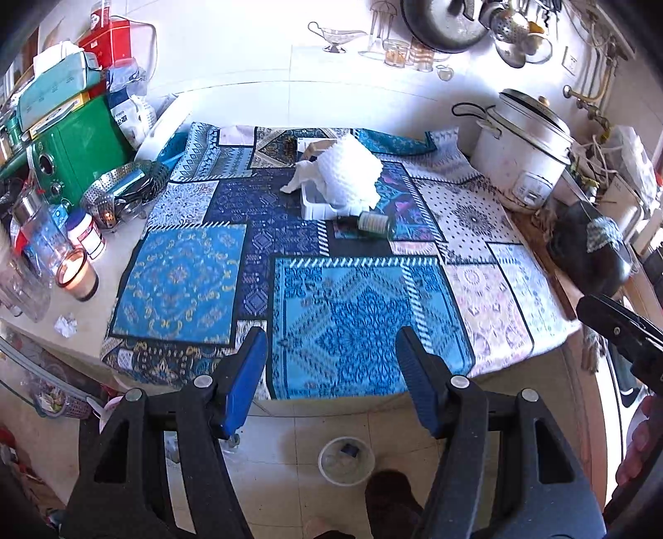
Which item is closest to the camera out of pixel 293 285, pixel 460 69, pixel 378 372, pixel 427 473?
pixel 378 372

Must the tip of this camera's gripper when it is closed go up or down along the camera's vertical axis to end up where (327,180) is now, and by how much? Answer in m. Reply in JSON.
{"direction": "up", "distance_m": 0.159}

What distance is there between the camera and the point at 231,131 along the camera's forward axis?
1.619 feet

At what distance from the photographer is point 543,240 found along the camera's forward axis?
0.422 m

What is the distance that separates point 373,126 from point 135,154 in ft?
1.811

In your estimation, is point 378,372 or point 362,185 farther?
point 362,185

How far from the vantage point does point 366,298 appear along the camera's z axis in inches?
12.37

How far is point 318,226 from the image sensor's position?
38.5 centimetres

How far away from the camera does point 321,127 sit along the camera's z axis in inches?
20.90

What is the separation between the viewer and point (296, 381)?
244 mm

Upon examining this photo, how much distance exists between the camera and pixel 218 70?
1.280ft

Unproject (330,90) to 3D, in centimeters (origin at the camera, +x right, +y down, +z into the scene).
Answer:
(-0.4, -39.6, 47.1)

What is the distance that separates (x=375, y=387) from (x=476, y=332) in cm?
15.6

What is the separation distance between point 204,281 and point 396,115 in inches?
21.63

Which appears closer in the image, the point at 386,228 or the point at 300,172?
the point at 386,228

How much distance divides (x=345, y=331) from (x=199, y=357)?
6.66 inches

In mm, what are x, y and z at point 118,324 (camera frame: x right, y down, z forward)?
(-281, 74, 243)

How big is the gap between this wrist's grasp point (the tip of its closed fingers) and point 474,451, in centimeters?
9.5

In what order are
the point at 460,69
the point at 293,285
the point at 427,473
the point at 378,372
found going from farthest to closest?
the point at 427,473 > the point at 460,69 > the point at 293,285 > the point at 378,372

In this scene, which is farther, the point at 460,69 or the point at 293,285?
the point at 460,69

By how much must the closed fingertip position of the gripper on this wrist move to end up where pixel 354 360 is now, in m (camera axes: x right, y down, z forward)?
(0.024, 0.064, 0.133)

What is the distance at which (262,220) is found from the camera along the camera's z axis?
38.2 centimetres

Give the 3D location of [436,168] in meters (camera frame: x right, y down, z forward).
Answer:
(0.256, -0.247, 0.564)

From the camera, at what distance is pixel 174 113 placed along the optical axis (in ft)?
1.117

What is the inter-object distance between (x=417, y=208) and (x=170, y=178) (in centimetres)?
49.1

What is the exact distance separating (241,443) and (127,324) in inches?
29.29

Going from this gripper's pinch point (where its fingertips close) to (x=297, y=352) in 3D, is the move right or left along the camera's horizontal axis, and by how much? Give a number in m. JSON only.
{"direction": "left", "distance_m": 0.038}
